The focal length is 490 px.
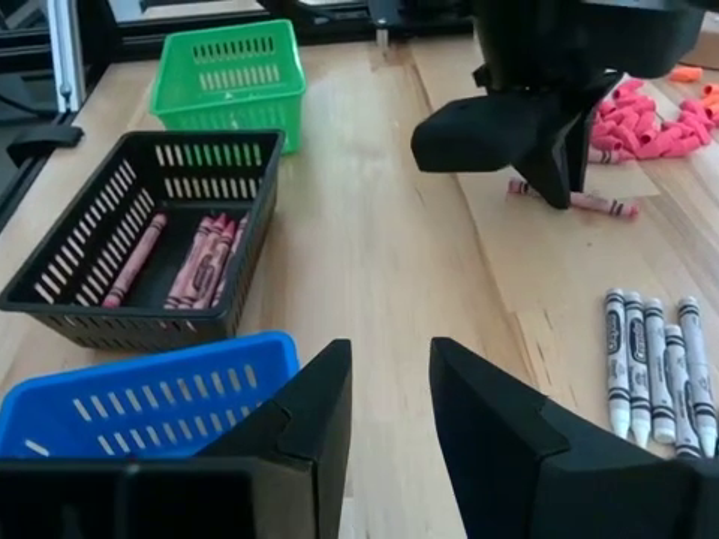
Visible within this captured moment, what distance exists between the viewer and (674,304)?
0.890 ft

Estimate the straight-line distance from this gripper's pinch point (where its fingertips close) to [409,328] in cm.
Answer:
15.9

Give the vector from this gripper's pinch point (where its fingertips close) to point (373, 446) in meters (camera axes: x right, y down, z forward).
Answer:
(-0.002, 0.062, 0.112)

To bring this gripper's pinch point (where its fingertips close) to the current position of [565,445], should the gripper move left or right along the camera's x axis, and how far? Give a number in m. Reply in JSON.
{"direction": "right", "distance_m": 0.018}

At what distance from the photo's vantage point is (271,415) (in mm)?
69

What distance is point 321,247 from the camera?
315 mm

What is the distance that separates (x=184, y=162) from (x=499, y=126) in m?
0.208

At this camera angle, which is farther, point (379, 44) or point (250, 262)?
point (379, 44)

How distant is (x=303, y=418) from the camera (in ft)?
0.222

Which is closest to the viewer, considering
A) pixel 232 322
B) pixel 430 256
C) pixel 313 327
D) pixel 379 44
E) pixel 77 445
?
pixel 77 445

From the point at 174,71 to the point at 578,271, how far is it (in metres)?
0.362

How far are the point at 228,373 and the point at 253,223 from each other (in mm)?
87

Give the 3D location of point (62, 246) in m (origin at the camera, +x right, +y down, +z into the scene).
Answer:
(-0.160, -0.012, 0.258)

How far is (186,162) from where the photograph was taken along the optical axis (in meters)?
0.330

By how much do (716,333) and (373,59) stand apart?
401 mm

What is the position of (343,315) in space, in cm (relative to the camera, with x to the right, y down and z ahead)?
(-0.9, 2.6, 27.5)

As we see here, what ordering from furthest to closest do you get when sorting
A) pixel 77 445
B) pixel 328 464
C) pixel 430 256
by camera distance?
pixel 430 256 → pixel 77 445 → pixel 328 464

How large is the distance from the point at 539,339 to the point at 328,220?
6.09 inches

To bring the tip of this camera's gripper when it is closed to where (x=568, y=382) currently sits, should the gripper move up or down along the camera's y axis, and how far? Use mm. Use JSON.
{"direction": "down", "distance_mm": 36}

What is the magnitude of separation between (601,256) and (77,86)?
0.490m

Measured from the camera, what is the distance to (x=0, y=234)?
33.9 centimetres

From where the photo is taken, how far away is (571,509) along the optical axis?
52 mm

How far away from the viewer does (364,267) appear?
301 millimetres

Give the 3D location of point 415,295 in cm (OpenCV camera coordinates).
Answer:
(3.2, 1.5, 28.3)

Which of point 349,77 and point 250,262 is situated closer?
point 250,262

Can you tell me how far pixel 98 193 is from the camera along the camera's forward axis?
0.945 ft

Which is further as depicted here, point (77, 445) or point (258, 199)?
point (258, 199)
